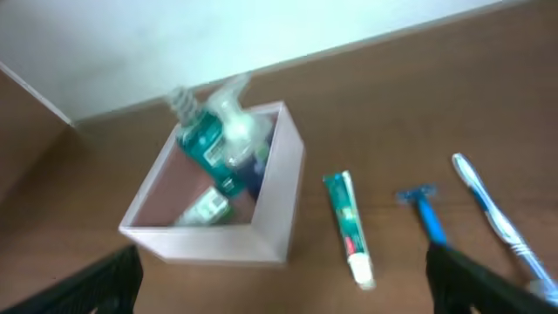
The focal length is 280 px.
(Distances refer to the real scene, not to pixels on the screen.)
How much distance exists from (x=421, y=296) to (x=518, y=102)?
278 millimetres

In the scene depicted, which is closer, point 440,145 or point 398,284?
point 398,284

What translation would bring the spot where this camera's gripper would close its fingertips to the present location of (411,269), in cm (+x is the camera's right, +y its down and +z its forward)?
(13.4, 7.8, 18.5)

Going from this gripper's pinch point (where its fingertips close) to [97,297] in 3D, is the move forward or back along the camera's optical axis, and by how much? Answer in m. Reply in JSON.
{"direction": "back", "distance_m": 0.021}

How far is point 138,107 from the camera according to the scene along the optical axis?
845 millimetres

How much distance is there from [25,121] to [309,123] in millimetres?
957

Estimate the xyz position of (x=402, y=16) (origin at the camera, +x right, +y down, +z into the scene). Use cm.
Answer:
(24.6, -27.4, 54.9)

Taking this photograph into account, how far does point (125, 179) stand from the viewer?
60.4 cm

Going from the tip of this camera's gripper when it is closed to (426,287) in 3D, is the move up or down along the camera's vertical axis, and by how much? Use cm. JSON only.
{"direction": "down", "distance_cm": 8.9}

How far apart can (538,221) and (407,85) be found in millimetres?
260

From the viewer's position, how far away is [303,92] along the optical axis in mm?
555

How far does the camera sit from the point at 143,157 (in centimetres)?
63.7

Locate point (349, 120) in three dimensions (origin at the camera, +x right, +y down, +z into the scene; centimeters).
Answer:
(11.7, -5.6, 45.4)

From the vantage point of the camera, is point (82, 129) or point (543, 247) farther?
point (82, 129)

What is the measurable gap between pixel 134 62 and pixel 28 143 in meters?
0.49

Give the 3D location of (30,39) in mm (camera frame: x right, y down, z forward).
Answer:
(-667, -315, 759)

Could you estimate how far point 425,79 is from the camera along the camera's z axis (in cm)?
44.7

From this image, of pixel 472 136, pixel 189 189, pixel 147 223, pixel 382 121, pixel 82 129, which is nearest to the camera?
pixel 472 136

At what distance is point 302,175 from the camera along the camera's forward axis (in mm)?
415

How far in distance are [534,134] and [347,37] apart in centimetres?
39.0

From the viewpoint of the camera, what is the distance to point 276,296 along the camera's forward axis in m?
0.31

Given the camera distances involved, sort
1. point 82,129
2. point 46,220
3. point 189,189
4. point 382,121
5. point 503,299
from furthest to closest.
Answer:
1. point 82,129
2. point 46,220
3. point 189,189
4. point 382,121
5. point 503,299

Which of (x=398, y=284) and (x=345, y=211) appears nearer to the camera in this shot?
(x=398, y=284)

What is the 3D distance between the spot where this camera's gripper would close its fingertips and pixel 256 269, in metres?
0.27

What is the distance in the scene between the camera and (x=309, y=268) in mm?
320

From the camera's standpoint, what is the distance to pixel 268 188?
312 millimetres

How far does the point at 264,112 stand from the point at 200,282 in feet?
0.80
